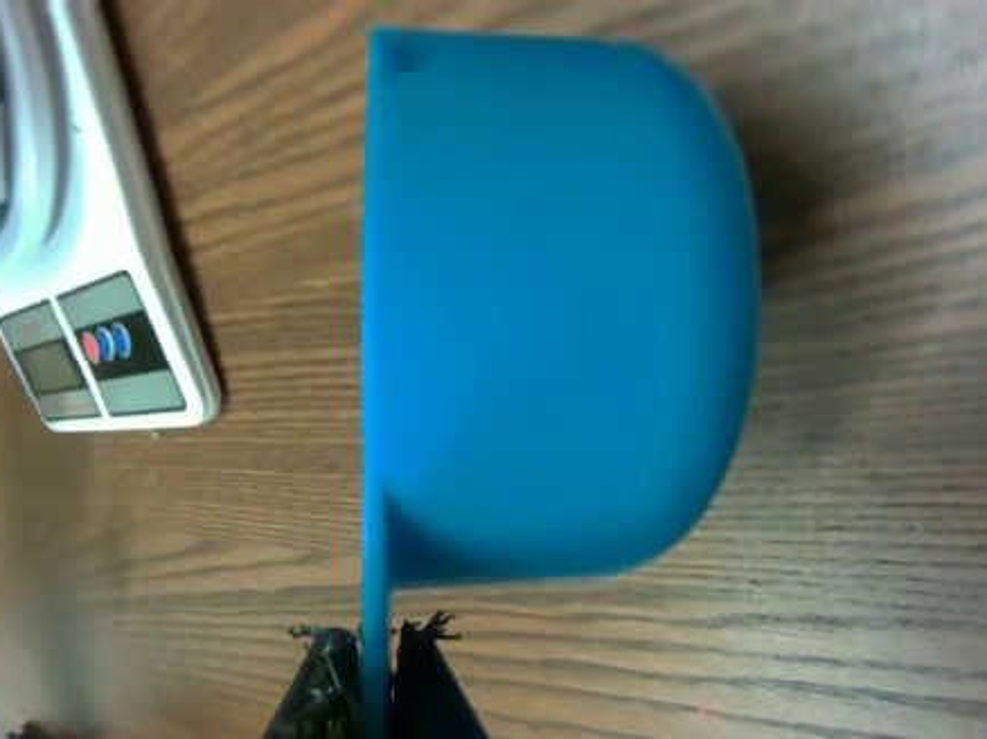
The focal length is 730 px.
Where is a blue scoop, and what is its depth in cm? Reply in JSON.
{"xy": [548, 316], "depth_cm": 8.3}
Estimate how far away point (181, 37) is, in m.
0.236
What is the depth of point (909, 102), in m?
0.120
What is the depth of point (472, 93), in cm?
8.9
